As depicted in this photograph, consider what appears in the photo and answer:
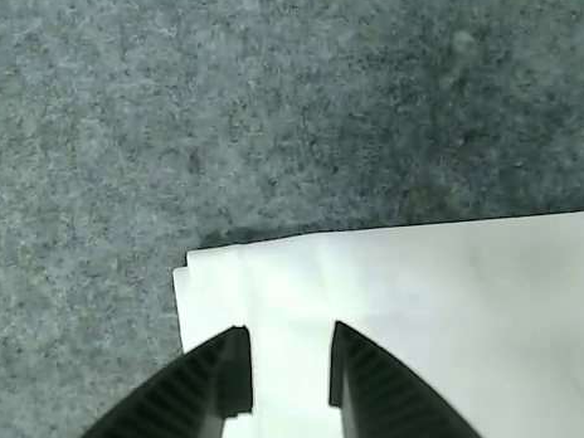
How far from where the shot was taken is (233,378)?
0.119m

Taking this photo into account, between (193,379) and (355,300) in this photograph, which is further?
(355,300)

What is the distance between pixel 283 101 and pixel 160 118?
4.4 cm

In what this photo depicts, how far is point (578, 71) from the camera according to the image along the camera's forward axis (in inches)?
7.73

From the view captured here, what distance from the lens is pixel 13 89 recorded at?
0.207 metres

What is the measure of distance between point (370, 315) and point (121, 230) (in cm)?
9.5

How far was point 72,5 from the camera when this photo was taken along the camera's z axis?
8.10 inches

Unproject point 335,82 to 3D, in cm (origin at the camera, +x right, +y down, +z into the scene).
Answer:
(1.5, -4.7, 20.1)

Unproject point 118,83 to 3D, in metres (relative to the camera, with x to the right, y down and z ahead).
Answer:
(-0.062, -0.048, 0.205)

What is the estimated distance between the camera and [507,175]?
0.198 metres

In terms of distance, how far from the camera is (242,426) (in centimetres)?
20.3

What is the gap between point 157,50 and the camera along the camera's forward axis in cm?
20.4

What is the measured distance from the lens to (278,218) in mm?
202

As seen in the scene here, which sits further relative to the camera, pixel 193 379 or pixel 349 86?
pixel 349 86

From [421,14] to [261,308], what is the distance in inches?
4.57

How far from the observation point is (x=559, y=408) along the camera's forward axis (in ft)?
0.645

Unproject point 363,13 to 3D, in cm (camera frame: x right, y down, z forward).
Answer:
(2.4, -7.1, 20.0)

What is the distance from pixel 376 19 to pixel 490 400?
138mm

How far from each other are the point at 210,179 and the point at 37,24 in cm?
8.3

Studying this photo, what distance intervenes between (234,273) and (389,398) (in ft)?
0.355

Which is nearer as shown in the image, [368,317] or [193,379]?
[193,379]
